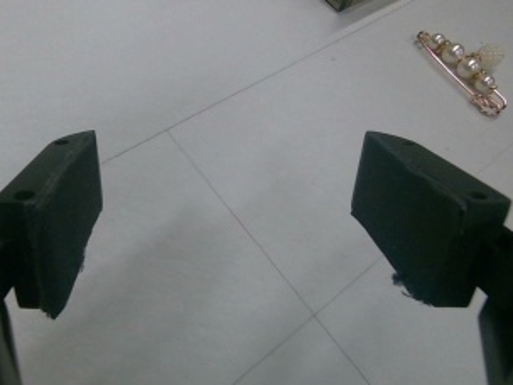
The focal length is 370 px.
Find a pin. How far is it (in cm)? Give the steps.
Pixel: (468, 66)
Endpoints: (452, 78), (489, 46)
Apparent size = sqrt((489 - 452)^2 + (78 - 46)^2) = 49 px
Actual size ≈ 2.3 cm
Depth = focal length * actual size / apparent size = 370 * 2.3 / 49 = 17.4 cm
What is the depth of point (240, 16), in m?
0.195
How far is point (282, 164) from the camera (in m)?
0.154
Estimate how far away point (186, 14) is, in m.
0.192
